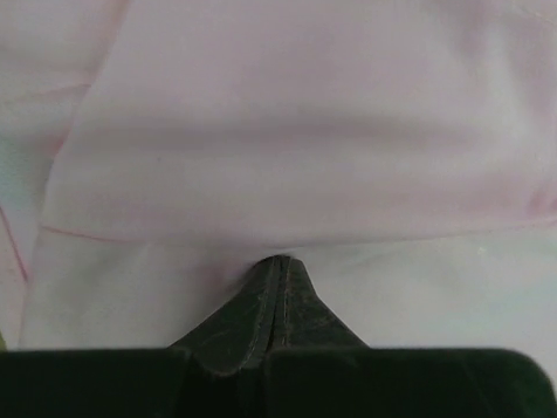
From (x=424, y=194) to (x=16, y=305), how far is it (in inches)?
5.27

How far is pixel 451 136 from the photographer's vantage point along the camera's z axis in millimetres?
144

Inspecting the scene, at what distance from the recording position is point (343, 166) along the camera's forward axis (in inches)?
5.61

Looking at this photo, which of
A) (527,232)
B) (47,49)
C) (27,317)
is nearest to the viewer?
(47,49)

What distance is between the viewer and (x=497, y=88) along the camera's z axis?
5.58 inches

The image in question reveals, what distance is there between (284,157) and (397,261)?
0.056 metres

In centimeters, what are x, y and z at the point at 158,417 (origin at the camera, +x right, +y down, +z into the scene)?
(-0.9, 1.5, 3.3)

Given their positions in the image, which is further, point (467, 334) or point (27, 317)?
point (467, 334)

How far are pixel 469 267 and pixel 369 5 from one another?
0.098 metres

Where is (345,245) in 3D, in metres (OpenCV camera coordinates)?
(0.023, 0.012, 0.153)

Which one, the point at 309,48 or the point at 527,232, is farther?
the point at 527,232

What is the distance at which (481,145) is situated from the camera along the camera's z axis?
14.7 cm

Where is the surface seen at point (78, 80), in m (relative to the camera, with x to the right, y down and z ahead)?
(-0.052, -0.034, 0.123)

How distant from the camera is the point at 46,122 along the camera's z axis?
0.124 meters

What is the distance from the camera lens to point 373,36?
13.0 centimetres

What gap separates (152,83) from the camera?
124 millimetres

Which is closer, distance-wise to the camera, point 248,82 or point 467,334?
point 248,82

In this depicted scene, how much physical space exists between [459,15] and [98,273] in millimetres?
132

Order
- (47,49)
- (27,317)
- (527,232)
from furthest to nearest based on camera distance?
1. (527,232)
2. (27,317)
3. (47,49)

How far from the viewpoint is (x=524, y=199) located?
15.9 cm

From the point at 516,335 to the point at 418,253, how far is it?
0.063 metres

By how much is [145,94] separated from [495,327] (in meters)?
0.154

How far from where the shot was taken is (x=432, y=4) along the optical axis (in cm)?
13.0
